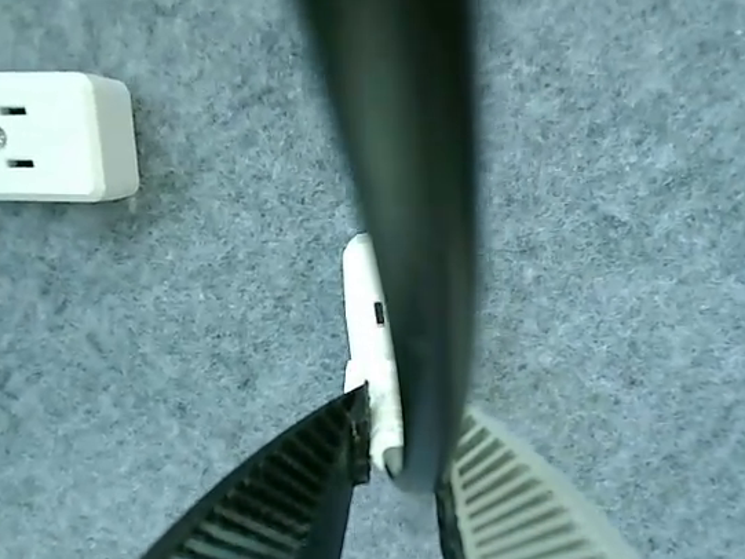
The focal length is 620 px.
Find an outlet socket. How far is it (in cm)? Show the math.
Location: (47, 139)
Opposite edges: (55, 72), (55, 201)
Size in pixels = 201 - 72 = 129 px
Physical size: about 2.9 cm
Distance = focal length * physical size / size in pixels = 620 * 2.9 / 129 = 13.9 cm
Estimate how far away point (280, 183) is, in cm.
16.5
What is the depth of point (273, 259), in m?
0.172
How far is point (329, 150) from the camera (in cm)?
16.1
